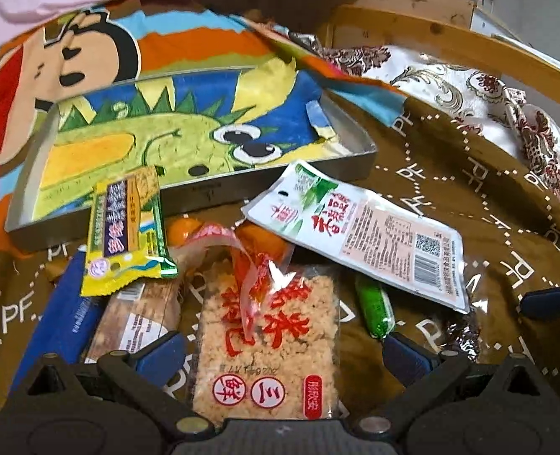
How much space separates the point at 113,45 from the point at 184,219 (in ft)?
1.367

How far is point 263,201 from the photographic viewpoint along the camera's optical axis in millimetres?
208

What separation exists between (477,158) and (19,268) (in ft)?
1.418

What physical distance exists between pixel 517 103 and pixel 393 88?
17.6 cm

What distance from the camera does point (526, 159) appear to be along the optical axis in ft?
0.877

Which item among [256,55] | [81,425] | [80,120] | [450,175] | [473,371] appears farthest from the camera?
[256,55]

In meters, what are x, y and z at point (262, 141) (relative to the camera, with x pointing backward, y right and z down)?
(-0.337, -0.019, -0.096)

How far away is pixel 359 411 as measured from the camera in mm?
133

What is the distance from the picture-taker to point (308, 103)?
1.240ft

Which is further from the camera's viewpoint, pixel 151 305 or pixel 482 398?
pixel 151 305

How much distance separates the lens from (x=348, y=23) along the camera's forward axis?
61.7 cm

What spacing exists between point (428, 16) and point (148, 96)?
20.99 inches

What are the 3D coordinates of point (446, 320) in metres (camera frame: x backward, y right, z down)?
(-0.170, 0.106, 0.057)

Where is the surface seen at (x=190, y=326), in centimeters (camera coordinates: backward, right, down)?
(-16.7, -5.2, 5.6)

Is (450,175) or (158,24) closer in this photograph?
(450,175)

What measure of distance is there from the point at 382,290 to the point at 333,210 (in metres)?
0.066

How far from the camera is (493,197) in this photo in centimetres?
26.0

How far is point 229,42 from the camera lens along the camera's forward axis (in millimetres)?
471

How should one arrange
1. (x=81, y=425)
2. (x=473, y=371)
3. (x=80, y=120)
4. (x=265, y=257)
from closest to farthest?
1. (x=81, y=425)
2. (x=473, y=371)
3. (x=265, y=257)
4. (x=80, y=120)

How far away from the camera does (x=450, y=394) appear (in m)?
0.069

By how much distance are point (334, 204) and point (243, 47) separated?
0.407m

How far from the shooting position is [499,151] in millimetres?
253

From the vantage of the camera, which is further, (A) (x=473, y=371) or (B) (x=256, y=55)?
(B) (x=256, y=55)
